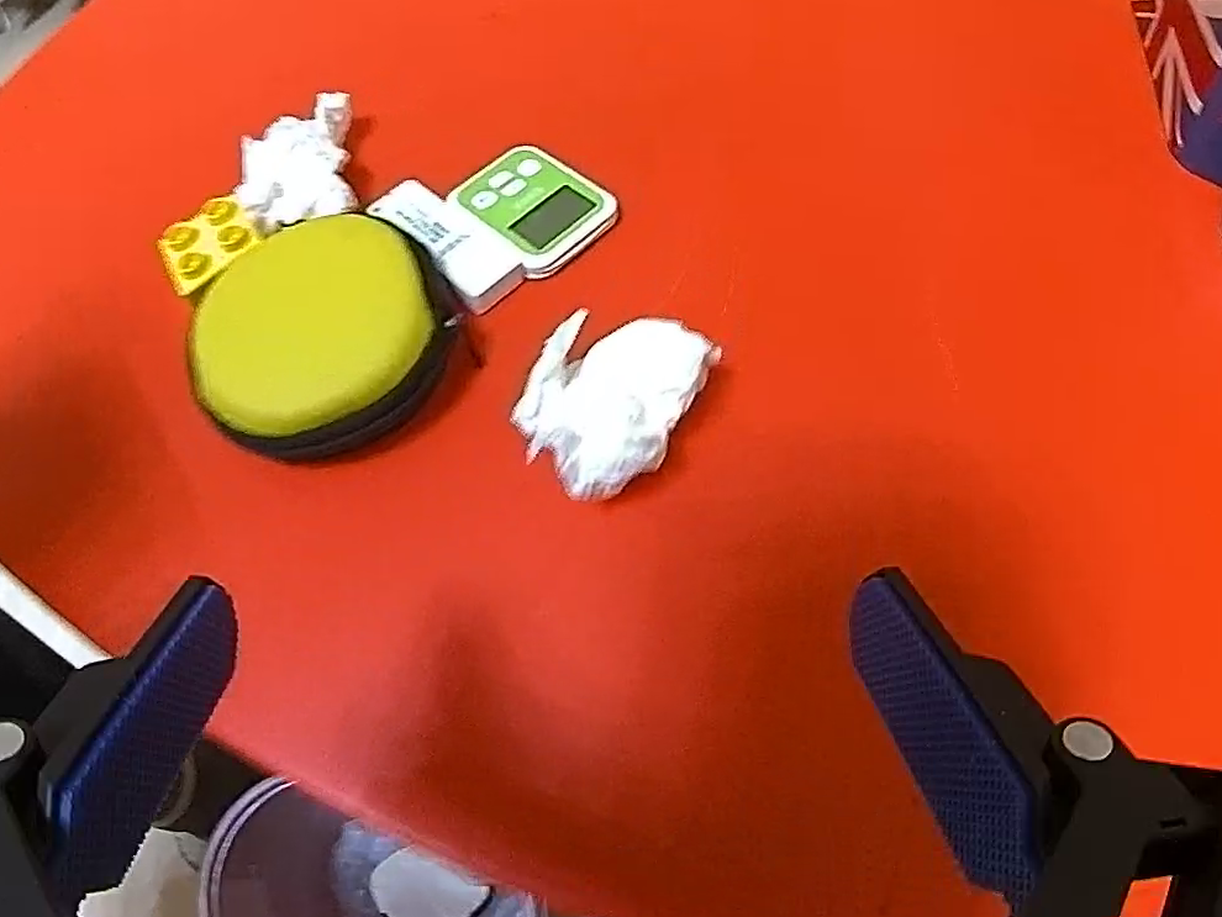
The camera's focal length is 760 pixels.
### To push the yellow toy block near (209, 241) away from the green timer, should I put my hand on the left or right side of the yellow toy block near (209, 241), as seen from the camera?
right

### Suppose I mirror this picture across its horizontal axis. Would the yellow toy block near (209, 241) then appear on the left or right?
left

